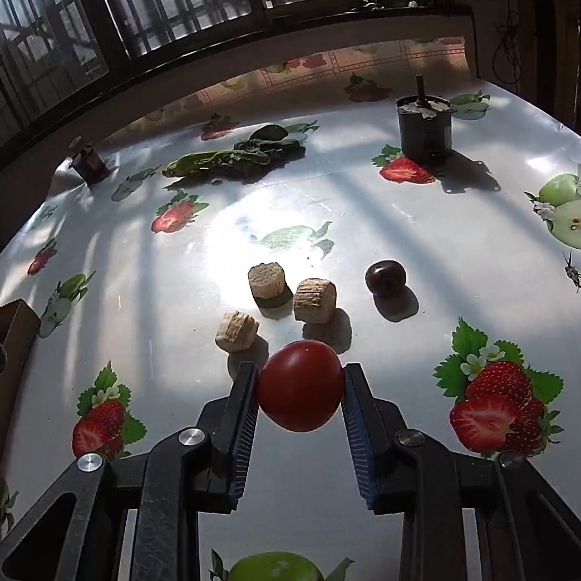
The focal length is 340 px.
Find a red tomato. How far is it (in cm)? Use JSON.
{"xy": [300, 387], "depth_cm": 10.1}
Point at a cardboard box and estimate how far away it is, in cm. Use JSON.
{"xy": [12, 324], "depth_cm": 26.1}
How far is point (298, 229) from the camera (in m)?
0.293
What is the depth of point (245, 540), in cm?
13.8
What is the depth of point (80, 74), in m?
1.087
